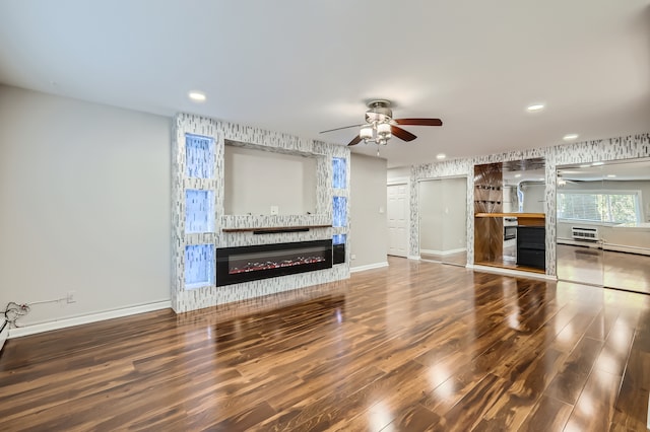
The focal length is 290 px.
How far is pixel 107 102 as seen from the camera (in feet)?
11.3

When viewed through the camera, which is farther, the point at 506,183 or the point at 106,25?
the point at 506,183

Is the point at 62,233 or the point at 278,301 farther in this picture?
the point at 278,301

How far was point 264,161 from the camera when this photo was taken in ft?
15.7

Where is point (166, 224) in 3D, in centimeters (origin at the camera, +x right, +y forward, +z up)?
(-211, 388, -11)

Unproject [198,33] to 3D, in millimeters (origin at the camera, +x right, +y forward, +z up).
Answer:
(-910, 2098, 1312)

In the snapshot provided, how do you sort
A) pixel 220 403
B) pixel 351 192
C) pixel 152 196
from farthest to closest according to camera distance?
pixel 351 192 → pixel 152 196 → pixel 220 403

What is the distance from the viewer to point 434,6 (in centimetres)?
179

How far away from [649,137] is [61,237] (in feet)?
27.0

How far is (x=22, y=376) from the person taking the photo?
2.29 metres

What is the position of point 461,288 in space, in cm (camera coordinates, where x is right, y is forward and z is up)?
(230, 490, -122)

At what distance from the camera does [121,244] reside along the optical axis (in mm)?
3564

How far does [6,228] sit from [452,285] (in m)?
5.97

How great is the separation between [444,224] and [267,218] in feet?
18.2

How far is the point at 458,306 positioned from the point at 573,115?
2.86 metres

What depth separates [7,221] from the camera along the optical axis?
2.97 m

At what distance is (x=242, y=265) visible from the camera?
427cm

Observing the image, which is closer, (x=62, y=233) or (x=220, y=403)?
(x=220, y=403)

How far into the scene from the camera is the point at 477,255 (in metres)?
6.64

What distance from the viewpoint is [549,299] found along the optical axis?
4.30m

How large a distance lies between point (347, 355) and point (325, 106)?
2720 mm

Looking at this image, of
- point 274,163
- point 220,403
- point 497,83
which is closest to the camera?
point 220,403

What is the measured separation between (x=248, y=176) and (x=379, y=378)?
11.2ft
